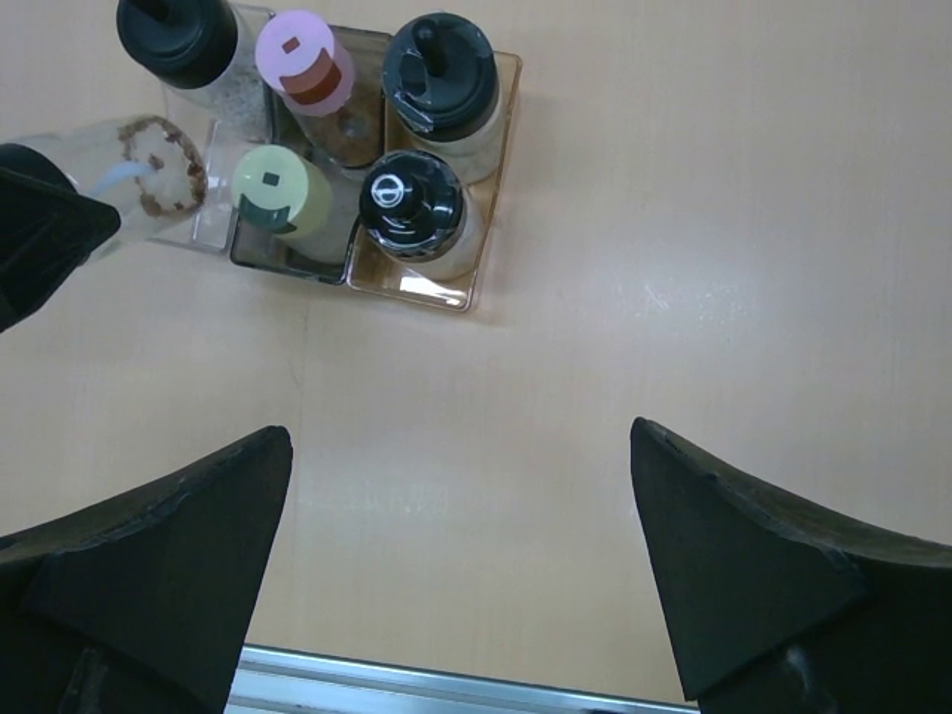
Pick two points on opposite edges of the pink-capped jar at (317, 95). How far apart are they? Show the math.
Real span ≈ 4.7 cm
Edges: (296, 117), (353, 59)
Apparent span = √((353 − 296)² + (117 − 59)²) = 81 px
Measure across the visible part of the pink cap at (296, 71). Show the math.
Real span ≈ 4.4 cm
Edges: (275, 90), (335, 37)
Apparent span = √((335 − 275)² + (90 − 37)²) = 80 px
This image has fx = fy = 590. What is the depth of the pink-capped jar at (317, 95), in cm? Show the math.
Distance = focal length × real span ÷ apparent span = 590 × 4.7 ÷ 81 = 34.2 cm
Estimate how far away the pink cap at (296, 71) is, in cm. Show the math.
Distance = focal length × real span ÷ apparent span = 590 × 4.4 ÷ 80 = 32.5 cm
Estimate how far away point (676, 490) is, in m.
0.11
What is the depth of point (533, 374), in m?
0.41
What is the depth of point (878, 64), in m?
0.38
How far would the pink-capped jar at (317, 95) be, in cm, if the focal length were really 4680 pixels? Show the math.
Distance = focal length × real span ÷ apparent span = 4680 × 4.7 ÷ 81 = 271.6 cm
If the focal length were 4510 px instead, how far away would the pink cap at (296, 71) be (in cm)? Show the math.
Distance = focal length × real span ÷ apparent span = 4510 × 4.4 ÷ 80 = 248.1 cm
